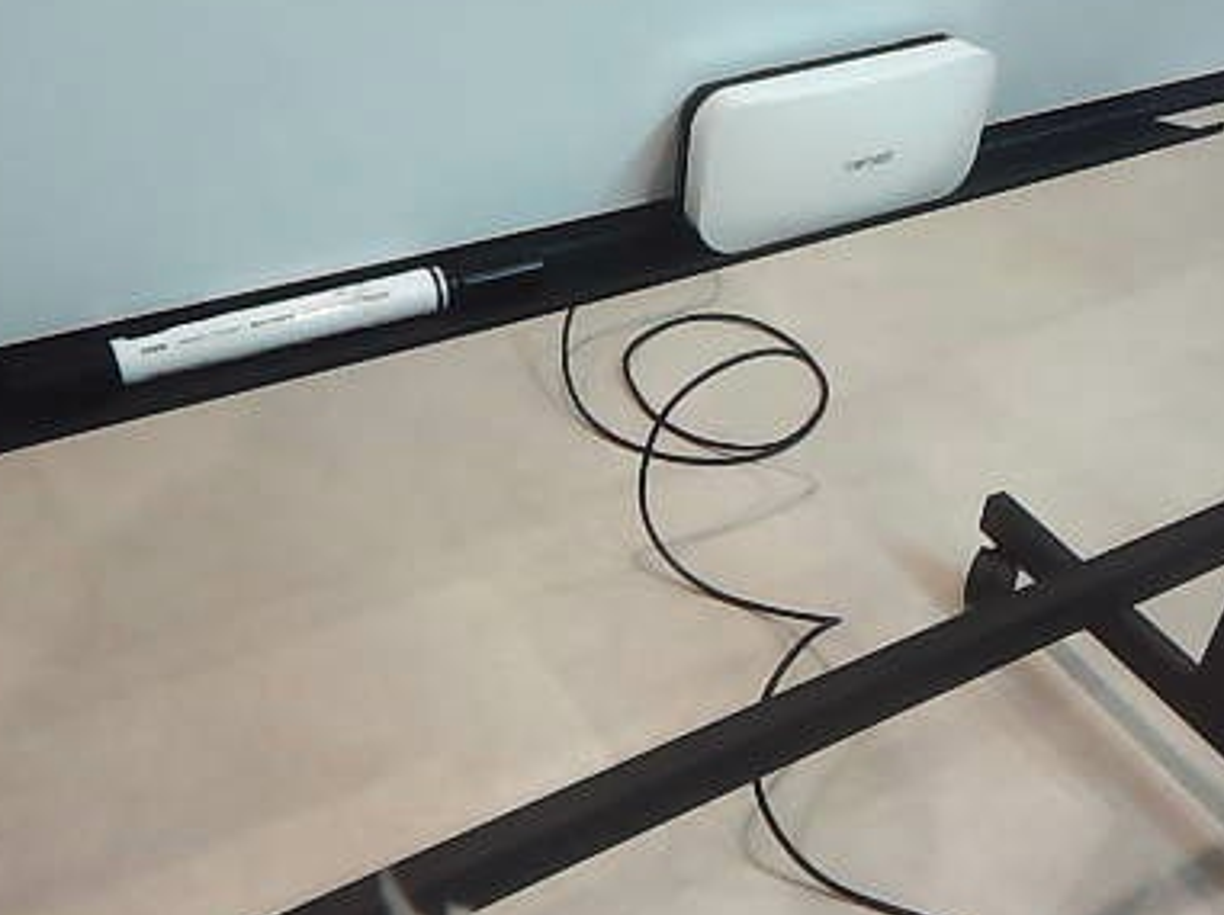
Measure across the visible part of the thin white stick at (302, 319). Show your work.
Real size ≈ 10.9 cm
Edges: (117, 364), (449, 285)
Size in the image = √((449 - 117)² + (364 - 285)²) = 341 px
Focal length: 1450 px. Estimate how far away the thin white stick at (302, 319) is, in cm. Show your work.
Distance = focal length · real size / size in the image = 1450 · 10.9 / 341 = 46.3 cm
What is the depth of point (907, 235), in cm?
188.1
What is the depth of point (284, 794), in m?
1.149
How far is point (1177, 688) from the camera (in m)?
1.155
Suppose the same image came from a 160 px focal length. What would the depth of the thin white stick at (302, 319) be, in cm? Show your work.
Distance = focal length · real size / size in the image = 160 · 10.9 / 341 = 5.1 cm
